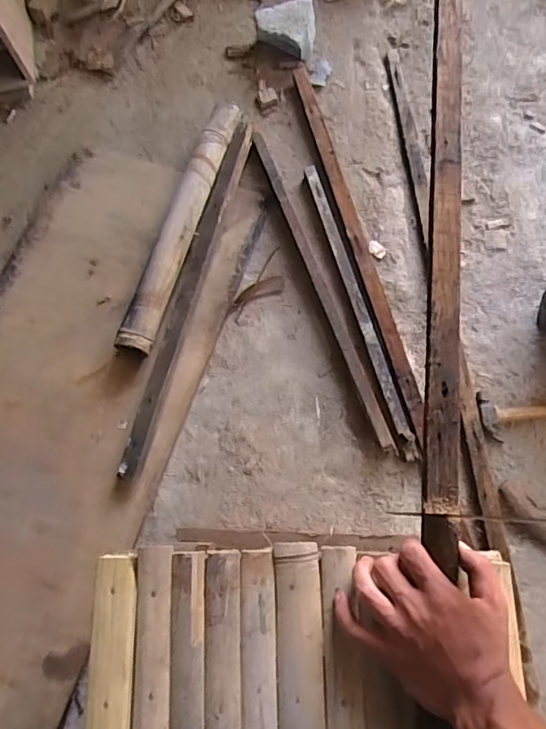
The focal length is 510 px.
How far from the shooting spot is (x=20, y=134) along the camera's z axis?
3.688 feet

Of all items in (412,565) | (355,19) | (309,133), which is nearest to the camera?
(412,565)

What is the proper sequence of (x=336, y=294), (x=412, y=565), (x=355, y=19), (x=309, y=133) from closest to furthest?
(x=412, y=565)
(x=336, y=294)
(x=309, y=133)
(x=355, y=19)

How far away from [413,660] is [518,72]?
1273mm

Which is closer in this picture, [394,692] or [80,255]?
[394,692]

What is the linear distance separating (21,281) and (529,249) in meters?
1.02

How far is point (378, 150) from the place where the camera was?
108.5cm

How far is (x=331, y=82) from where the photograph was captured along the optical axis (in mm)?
1125

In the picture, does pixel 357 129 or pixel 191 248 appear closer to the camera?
pixel 191 248

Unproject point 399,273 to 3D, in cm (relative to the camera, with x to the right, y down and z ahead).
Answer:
(24.7, -17.7, 100.3)

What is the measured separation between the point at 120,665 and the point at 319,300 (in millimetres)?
697

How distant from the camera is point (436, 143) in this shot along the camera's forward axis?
57.1 cm

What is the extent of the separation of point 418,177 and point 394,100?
8.06 inches

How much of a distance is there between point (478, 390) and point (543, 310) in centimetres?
20.5

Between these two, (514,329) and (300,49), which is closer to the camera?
(514,329)

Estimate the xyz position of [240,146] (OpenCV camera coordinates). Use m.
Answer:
(-0.067, -0.443, 1.043)

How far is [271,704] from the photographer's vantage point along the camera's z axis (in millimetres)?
437

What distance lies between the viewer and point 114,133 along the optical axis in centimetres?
112.1

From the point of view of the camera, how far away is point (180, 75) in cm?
116.5

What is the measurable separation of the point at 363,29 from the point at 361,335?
0.77 metres

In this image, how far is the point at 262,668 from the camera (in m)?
0.45

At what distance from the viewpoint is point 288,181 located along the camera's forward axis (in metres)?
1.06

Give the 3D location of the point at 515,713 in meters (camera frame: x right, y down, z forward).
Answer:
(0.156, 0.225, 0.331)
